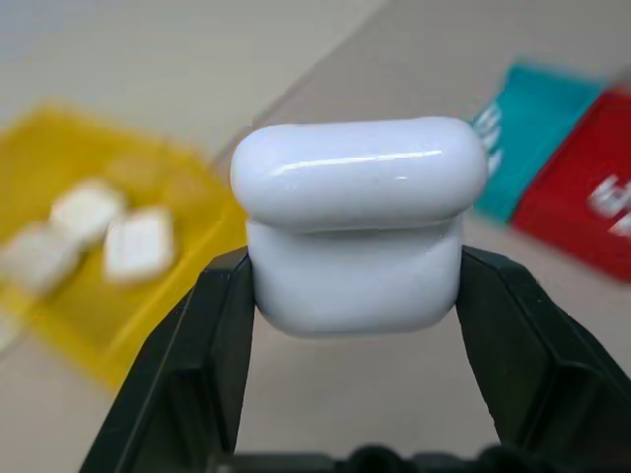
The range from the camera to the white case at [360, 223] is 76 mm.
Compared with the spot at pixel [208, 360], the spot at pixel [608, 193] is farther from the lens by 201 mm.
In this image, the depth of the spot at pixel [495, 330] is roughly 75 mm.
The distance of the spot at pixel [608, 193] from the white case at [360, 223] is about 268 mm.
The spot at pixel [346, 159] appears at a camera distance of 72 mm.
